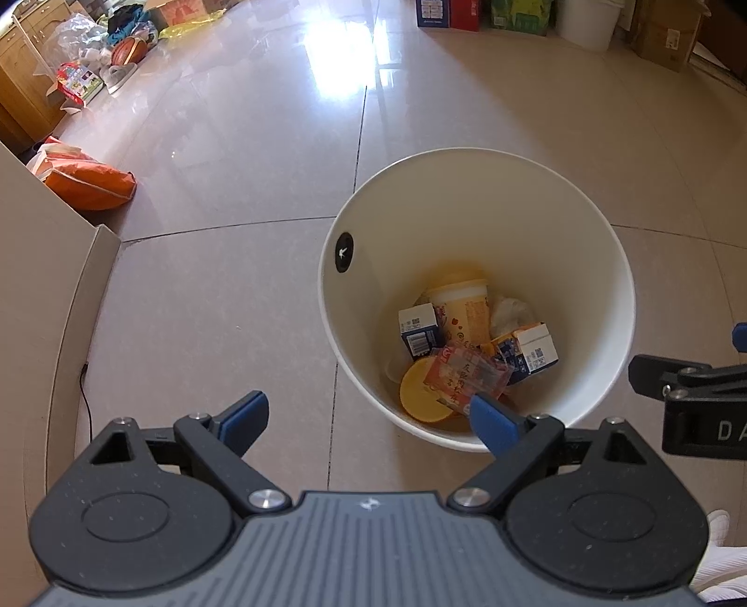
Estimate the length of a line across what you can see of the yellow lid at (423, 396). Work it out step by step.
Actual size ≈ 7.7 cm
Edge pixels: (411, 366), (434, 423)
Size in the image = √((434 − 411)² + (423 − 366)²) = 61 px
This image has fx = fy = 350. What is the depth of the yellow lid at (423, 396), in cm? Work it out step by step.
Depth = focal length × actual size ÷ size in the image = 350 × 7.7 ÷ 61 = 44.2 cm
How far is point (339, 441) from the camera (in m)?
0.47
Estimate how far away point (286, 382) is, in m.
0.51
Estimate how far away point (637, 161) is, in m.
0.58
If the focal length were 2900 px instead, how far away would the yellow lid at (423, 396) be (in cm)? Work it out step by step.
Depth = focal length × actual size ÷ size in the image = 2900 × 7.7 ÷ 61 = 366.1 cm
